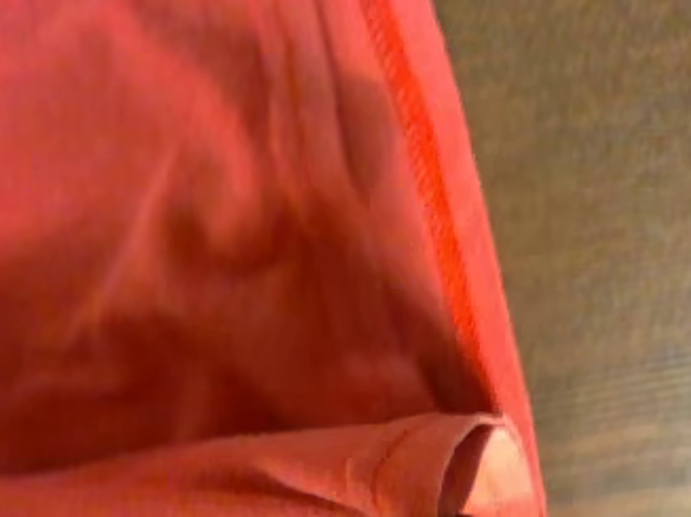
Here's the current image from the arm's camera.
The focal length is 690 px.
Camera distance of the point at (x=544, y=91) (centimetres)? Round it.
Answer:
15 cm.
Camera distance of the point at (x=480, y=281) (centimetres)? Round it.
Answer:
14 cm.
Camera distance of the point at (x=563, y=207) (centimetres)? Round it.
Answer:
15 cm.
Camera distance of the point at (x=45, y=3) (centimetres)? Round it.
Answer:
17 cm.
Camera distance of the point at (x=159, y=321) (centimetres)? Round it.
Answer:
17 cm.
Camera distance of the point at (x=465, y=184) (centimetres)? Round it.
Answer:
14 cm.
